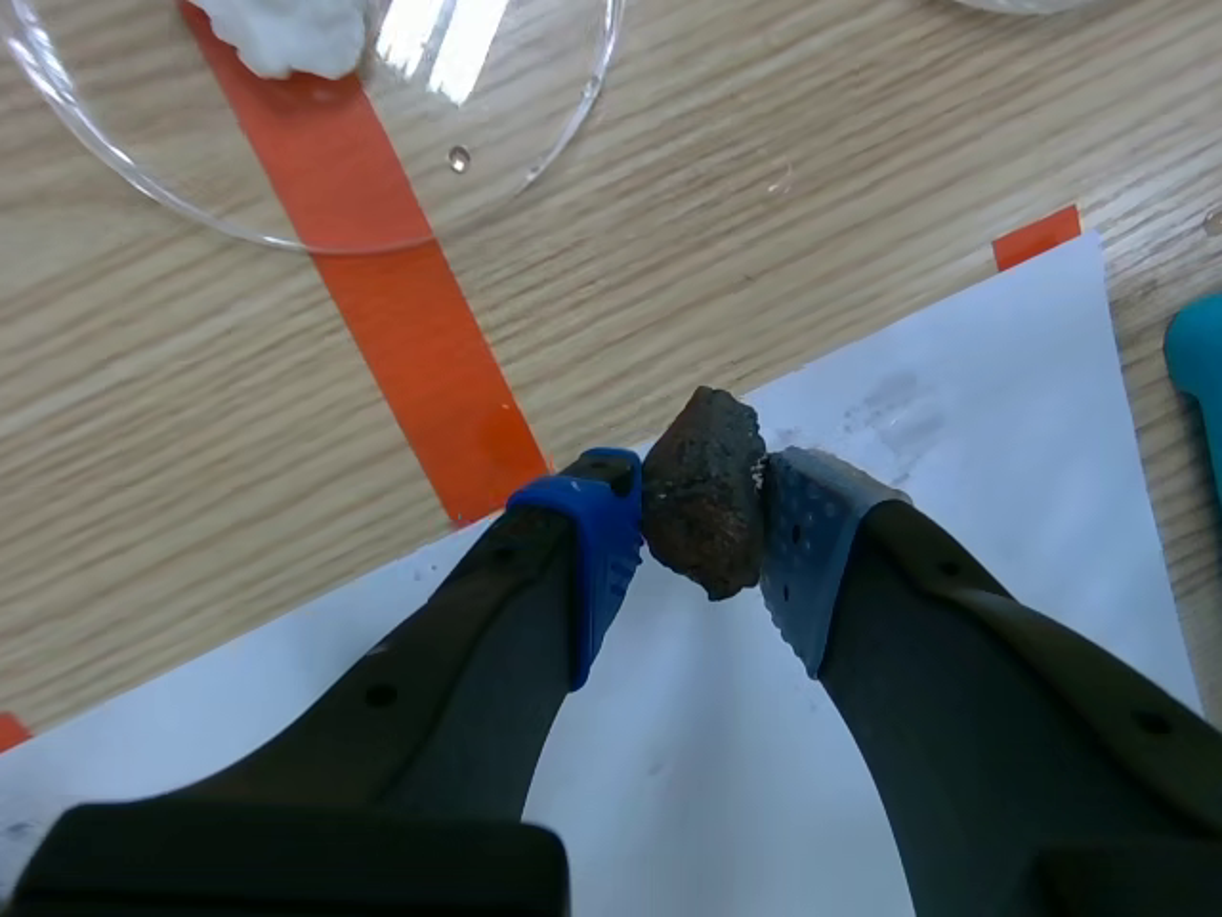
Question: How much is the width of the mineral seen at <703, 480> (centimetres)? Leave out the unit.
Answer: 2.1

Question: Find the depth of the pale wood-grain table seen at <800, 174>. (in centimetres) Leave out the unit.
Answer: 13.6

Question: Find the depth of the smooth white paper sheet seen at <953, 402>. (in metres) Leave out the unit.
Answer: 0.149

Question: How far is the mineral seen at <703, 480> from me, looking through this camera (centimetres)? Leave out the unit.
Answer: 12.6

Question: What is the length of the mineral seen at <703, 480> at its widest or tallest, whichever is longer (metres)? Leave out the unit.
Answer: 0.036

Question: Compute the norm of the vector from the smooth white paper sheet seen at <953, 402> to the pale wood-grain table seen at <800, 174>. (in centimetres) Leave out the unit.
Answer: 5.4

